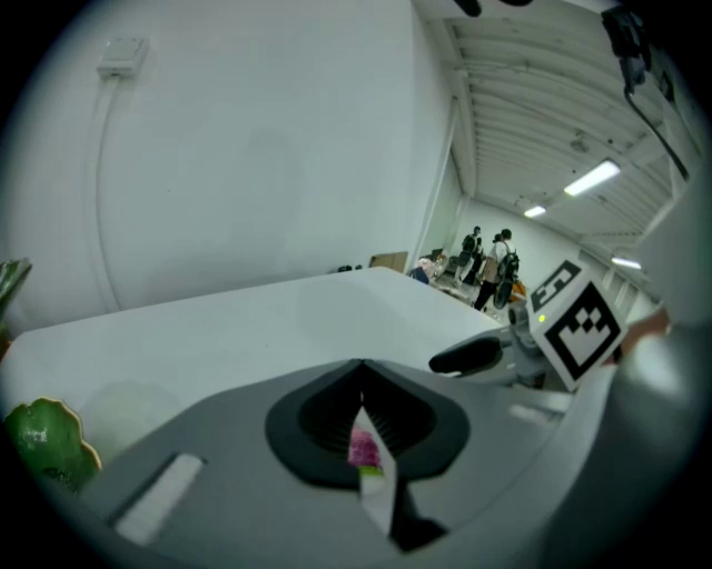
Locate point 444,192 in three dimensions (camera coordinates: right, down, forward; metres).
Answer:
(1.468, -1.437, 2.457)

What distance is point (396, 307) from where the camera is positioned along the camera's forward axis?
417mm

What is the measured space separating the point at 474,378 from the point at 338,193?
25.73 inches

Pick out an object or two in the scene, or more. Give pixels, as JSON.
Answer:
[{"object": "thin packet", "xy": [365, 450]}]

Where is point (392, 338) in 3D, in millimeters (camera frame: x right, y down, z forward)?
(66, 114, 301)

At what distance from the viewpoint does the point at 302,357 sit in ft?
0.72

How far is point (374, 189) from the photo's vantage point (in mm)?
752

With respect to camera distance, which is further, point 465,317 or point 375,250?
point 375,250

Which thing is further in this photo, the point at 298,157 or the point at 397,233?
the point at 397,233

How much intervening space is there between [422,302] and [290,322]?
1.184 ft

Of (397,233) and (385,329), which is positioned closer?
(385,329)

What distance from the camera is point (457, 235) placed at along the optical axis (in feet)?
14.40

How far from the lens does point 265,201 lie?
40.3 centimetres

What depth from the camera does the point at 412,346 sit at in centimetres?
29.0

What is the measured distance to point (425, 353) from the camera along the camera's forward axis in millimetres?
275

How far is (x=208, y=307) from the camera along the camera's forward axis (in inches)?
9.92

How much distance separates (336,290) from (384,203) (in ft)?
2.12

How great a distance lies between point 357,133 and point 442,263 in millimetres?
4093
